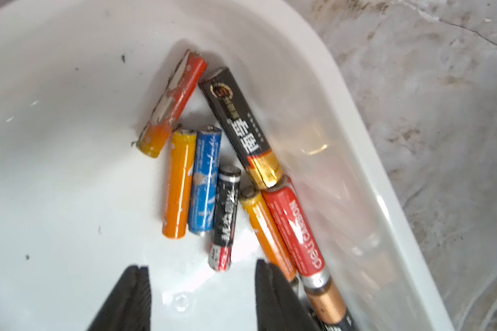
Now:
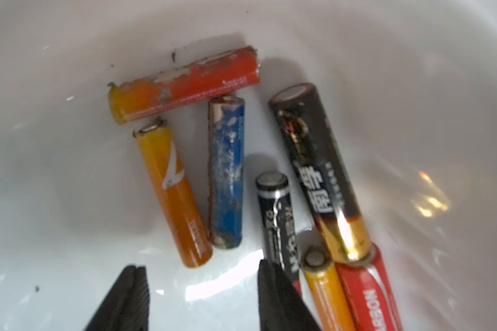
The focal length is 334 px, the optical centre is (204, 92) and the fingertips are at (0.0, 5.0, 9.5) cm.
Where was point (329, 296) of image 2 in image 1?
[260, 217]
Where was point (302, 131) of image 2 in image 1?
[230, 95]
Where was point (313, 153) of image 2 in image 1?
[238, 111]
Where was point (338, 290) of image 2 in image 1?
[265, 211]
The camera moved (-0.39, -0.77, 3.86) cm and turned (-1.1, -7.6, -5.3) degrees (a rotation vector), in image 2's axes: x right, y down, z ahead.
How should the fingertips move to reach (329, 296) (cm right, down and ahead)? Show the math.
Match in image 1: (260, 217)
Lens distortion: small
Without the rotation = (260, 217) rotated by (1.1, 7.6, 5.3) degrees = (294, 220)
Disparity in y = 220 − 296 = -76 px
Pixels from centre = 220 − 92 = 128 px
Depth = (focal length × move down − pixels from centre × move ahead) / disparity = (334 × (-0.77) − 128 × 3.86) / (-76) = (-257.18 − 494.08) / (-76) = -751.26 / (-76) = 9.9 cm
Right of the camera ≈ 3.7 cm
Down from the camera ≈ 5.6 cm
From the fingertips = (right, down, depth) − fingertips = (3.7, 5.6, 9.9) − (0.0, 5.0, 9.5) = (3.7, 0.6, 0.4) cm
Between the fingers? maybe
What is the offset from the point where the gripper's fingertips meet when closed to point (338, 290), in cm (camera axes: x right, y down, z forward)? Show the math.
Match in image 1: (265, 211)
Lens distortion: small
Without the rotation = (265, 211) rotated by (1.1, 7.6, 5.3) degrees = (300, 215)
Disparity in y = 215 − 290 = -75 px
Pixels from centre = 215 − 92 = 123 px
Depth = (focal length × move down − pixels from centre × move ahead) / disparity = (334 × (-0.77) − 123 × 3.86) / (-75) = (-257.18 − 474.78) / (-75) = -731.96 / (-75) = 9.8 cm
Right of the camera ≈ 3.9 cm
Down from the camera ≈ 5.4 cm
From the fingertips = (right, down, depth) − fingertips = (3.9, 5.4, 9.8) − (0.0, 5.0, 9.5) = (3.9, 0.4, 0.3) cm
Between the fingers? maybe
